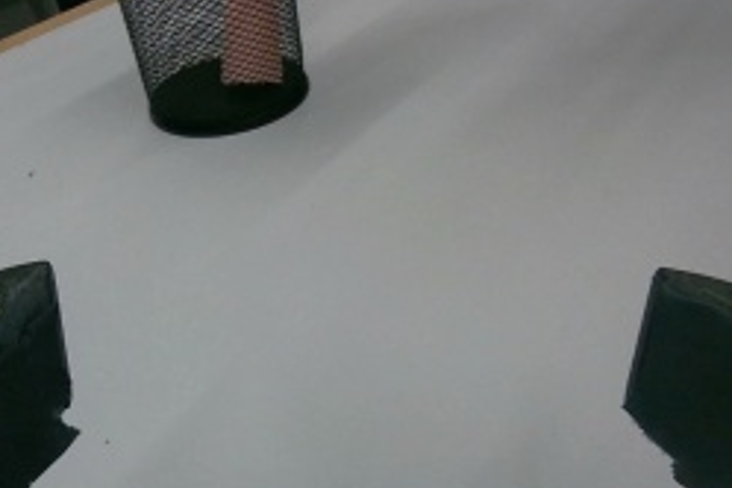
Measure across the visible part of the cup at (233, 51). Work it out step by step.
True span ≈ 8.1 cm
Edge pixels: (133, 51), (301, 51)
Span in the image = 301 − 133 = 168 px
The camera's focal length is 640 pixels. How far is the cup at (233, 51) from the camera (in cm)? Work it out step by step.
Distance = focal length × true span / span in the image = 640 × 8.1 / 168 = 30.9 cm
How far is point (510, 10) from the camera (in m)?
0.37
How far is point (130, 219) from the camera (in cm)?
25.8
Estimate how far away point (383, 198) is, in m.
0.24
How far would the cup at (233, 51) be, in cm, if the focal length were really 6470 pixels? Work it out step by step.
Distance = focal length × true span / span in the image = 6470 × 8.1 / 168 = 311.9 cm
